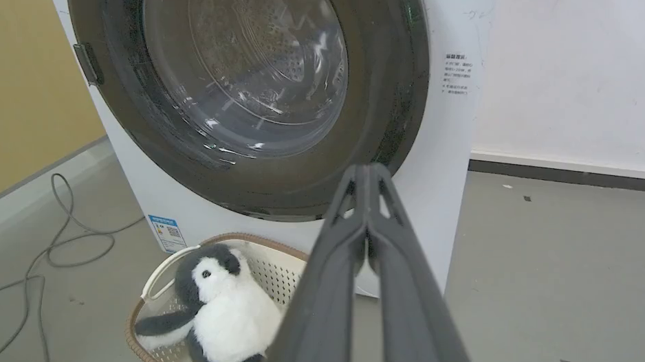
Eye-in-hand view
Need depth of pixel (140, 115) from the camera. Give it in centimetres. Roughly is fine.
54 cm.
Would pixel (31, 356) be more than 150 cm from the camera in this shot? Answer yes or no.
No.
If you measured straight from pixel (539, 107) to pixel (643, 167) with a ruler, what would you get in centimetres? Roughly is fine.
34 cm.
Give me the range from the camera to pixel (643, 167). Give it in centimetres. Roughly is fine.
80 cm.
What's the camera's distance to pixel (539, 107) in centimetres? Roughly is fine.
80 cm.
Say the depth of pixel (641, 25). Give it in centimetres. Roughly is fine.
63 cm.
